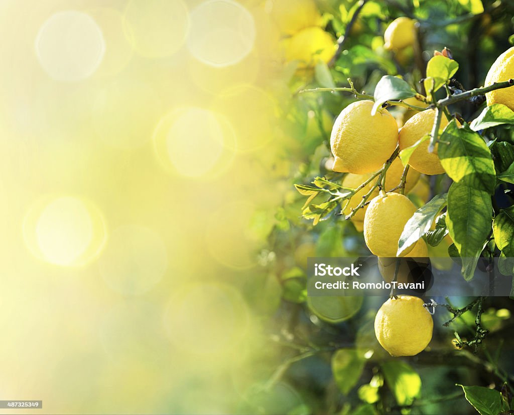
**Give an estimate of the distance between the lemon tree branch @ 376,184 and the green leaf @ 469,223. Tell me briefly.**
Around 15.1 cm, point to point.

**What depth does the camera see the lemon tree branch @ 376,184 at? Tell me briefly.**
Somewhere near 72.2 cm.

**depth of the lemon @ 362,138
Answer in a sentence.**
I'd estimate 66.4 cm.

**Say the depth of the green leaf @ 469,223. Tell me briefly.**
Estimated at 59.1 cm.

**Measure the lemon @ 362,138 to pixel 396,337, straight line. Tell me briefly.**
Close to 24.0 cm.

**Quick one: depth of pixel 396,337? Answer in a sentence.**
Pixel 396,337 sits about 73.7 cm away.

**From where the camera sits, does pixel 480,226 lie nearer than pixel 390,337? Write 1 for yes and 0 for no.**
1

**What's the camera's distance to pixel 386,315? Tell me briefly.**
Around 75.5 cm.

